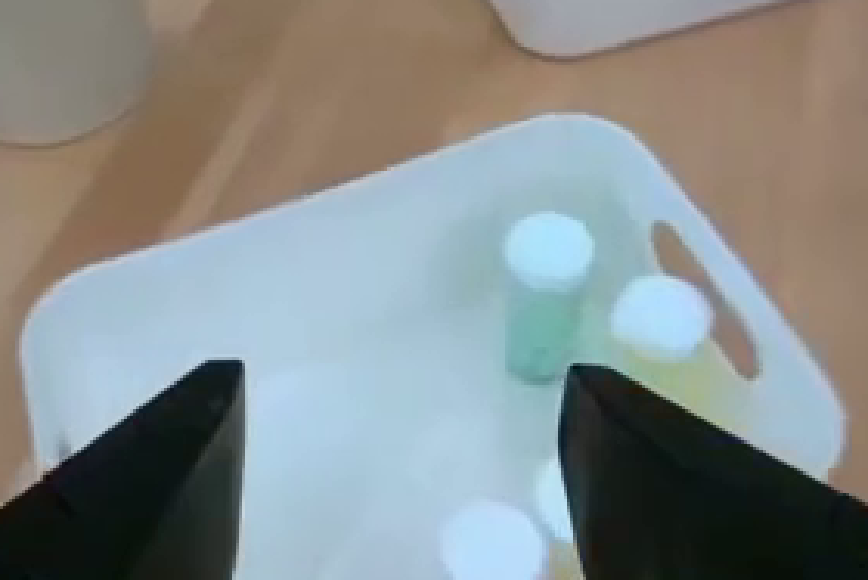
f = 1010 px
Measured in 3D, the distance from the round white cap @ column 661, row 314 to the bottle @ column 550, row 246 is 4.0 centimetres.
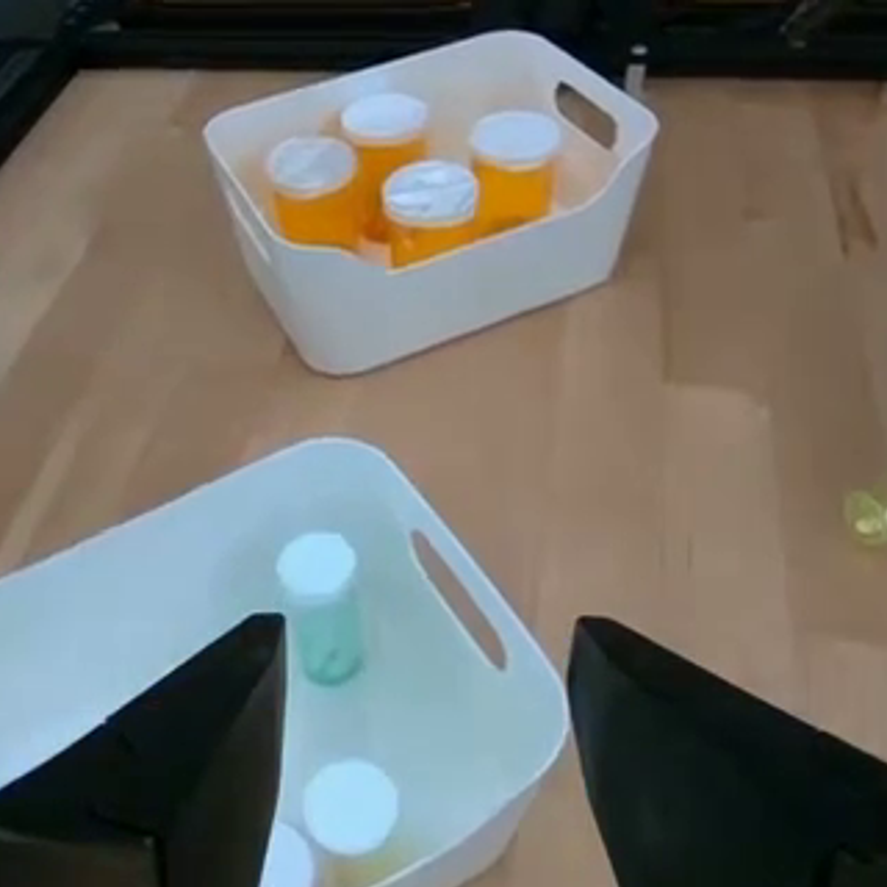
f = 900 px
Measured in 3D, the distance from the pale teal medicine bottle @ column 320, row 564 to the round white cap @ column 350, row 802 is 8.2 centimetres.
